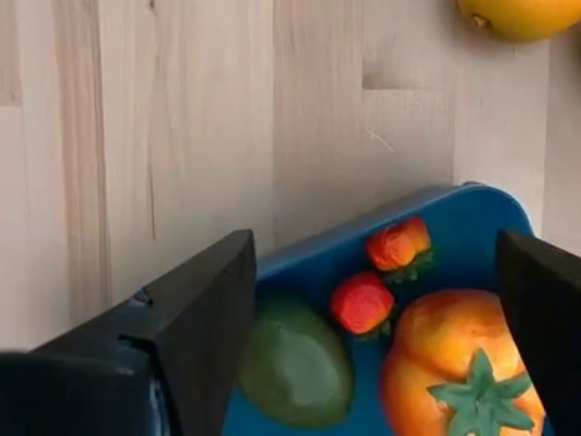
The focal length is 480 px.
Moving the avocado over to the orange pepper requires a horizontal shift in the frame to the right.
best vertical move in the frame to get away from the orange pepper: up
